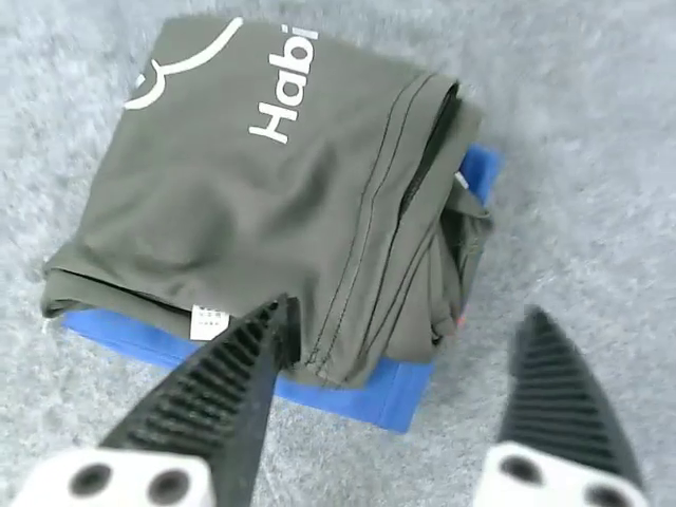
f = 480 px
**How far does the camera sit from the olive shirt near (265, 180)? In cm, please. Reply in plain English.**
In camera coordinates, the olive shirt near (265, 180) has a depth of 20.8cm.

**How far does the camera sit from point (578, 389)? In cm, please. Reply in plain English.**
In camera coordinates, point (578, 389) has a depth of 9.5cm.

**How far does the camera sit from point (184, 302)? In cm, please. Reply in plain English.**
In camera coordinates, point (184, 302) has a depth of 19.8cm.

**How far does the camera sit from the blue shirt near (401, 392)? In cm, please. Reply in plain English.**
In camera coordinates, the blue shirt near (401, 392) has a depth of 23.2cm.

